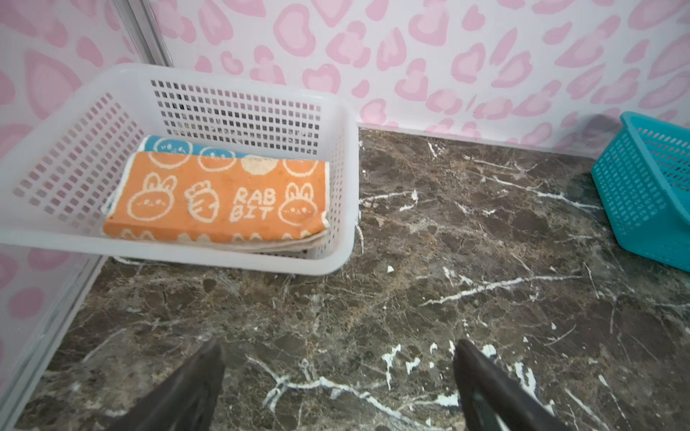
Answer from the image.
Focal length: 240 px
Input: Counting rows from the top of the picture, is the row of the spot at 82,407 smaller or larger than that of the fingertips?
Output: The row number is larger for the spot at 82,407.
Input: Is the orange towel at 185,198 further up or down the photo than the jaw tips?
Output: The orange towel at 185,198 is further up in the photo.
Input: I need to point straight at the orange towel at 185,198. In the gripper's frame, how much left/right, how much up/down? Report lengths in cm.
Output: Move the gripper 18.2 centimeters left and 3.0 centimeters down.
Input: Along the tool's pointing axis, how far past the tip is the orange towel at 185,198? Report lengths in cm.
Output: I'd say 21.8 centimeters.
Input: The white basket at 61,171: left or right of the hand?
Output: Left, judging by the image.
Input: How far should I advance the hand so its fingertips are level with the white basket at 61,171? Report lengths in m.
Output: Roughly 0.208 meters.
